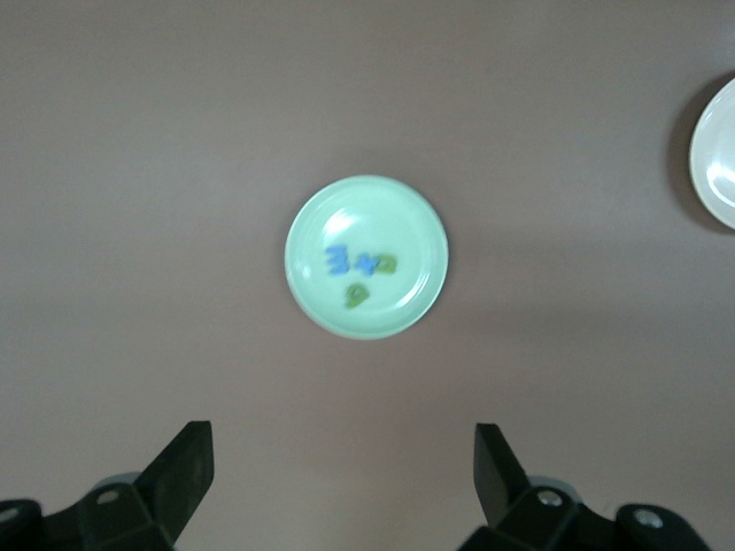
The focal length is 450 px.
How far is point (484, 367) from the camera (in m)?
0.590
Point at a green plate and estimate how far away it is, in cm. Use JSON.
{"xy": [365, 243], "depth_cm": 56.9}
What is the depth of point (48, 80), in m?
0.560
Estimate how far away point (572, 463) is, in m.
0.604
